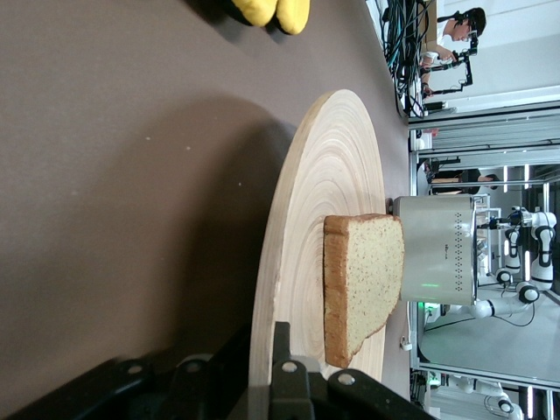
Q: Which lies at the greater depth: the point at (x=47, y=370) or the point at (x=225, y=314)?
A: The point at (x=225, y=314)
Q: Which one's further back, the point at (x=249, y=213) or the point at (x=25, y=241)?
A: The point at (x=249, y=213)
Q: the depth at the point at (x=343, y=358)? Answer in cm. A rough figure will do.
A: 23 cm
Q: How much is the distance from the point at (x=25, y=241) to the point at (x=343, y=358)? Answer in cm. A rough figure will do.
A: 20 cm
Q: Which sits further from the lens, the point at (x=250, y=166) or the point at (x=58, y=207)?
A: The point at (x=250, y=166)
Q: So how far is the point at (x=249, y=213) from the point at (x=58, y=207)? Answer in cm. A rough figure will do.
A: 11 cm
